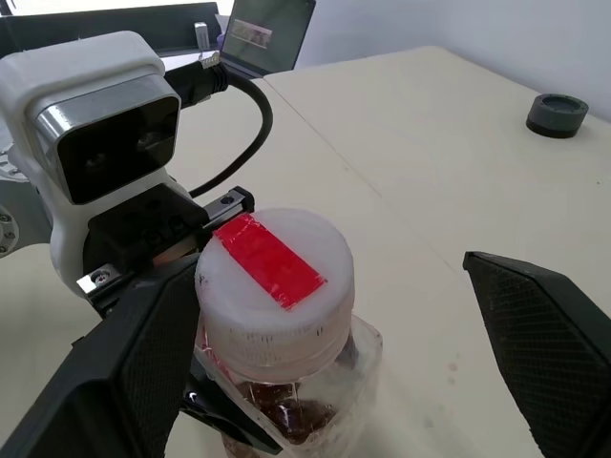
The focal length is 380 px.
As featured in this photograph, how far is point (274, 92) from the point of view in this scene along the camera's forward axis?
2.005ft

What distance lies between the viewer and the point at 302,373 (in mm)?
97

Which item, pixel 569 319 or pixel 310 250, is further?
pixel 310 250

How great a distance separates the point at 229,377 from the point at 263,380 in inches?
0.66

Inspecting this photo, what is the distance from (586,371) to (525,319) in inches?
0.63

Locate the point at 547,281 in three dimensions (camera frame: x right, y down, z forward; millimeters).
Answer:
(49, 10, 74)

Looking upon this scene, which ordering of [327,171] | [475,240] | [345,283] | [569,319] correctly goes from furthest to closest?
[327,171] > [475,240] > [345,283] > [569,319]

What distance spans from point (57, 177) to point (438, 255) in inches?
11.93

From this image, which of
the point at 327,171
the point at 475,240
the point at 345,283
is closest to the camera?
the point at 345,283

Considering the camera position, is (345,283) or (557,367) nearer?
(557,367)

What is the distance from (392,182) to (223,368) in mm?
352

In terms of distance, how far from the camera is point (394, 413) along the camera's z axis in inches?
9.32

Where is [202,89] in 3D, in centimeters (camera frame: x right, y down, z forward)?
(-3.8, -5.4, 14.4)

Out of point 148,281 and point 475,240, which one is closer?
point 148,281

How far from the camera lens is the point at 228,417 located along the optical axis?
0.417 feet

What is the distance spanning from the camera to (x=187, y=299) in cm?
8.3

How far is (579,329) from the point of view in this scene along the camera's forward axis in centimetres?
6.3

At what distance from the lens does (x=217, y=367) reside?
0.116 m

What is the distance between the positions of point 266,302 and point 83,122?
0.221 feet

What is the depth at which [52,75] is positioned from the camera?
0.098 metres

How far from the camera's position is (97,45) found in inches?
4.25

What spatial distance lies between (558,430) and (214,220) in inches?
4.92

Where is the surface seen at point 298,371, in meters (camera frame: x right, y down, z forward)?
(-0.001, 0.036, 0.095)
